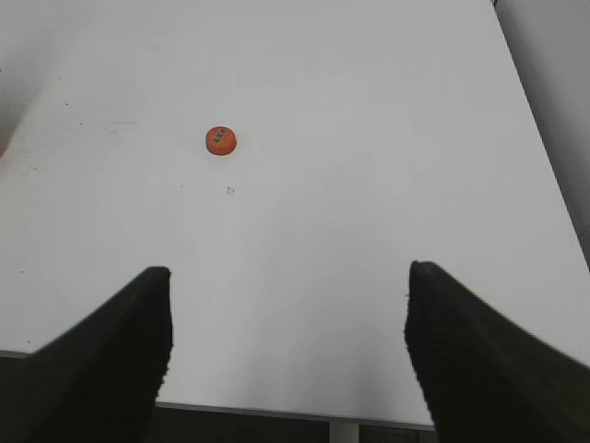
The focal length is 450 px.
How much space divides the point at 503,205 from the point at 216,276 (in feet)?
0.87

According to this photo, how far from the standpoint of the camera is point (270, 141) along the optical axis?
447 mm

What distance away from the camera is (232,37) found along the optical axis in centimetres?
54.3

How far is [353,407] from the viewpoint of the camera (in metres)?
0.31

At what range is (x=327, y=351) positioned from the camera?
1.079ft

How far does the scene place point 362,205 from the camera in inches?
16.02

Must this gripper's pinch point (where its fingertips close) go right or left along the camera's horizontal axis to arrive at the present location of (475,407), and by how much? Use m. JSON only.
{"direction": "right", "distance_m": 0.034}

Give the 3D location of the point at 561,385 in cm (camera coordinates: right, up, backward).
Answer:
(3.9, -2.7, -6.8)

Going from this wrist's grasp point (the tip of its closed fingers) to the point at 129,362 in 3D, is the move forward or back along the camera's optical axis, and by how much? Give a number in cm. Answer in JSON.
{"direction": "back", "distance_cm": 3.0}

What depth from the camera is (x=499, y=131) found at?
1.541 feet

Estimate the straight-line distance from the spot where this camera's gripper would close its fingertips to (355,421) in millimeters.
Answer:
225

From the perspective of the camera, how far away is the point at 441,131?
46.7 centimetres

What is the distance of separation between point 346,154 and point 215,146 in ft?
0.41

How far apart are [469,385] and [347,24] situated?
549 mm

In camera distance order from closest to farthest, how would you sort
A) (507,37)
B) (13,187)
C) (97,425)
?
1. (97,425)
2. (13,187)
3. (507,37)

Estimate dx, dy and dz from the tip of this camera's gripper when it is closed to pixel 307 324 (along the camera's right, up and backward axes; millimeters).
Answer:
(9, -64, -219)

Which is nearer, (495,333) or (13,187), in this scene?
(495,333)

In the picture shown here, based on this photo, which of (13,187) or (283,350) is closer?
(283,350)

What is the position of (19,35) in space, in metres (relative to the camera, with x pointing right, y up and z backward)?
(-0.319, 0.194, -0.523)

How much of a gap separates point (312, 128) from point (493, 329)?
1.278 feet

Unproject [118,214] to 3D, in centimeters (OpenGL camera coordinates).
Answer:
(-15.3, -0.9, -38.8)

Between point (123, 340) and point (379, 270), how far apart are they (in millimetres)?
299

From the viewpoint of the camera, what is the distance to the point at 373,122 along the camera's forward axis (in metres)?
0.47

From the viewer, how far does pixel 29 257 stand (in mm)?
361

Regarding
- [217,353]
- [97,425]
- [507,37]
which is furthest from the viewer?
[507,37]

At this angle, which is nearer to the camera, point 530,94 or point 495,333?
point 495,333

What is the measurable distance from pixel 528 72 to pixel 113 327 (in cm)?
59.5
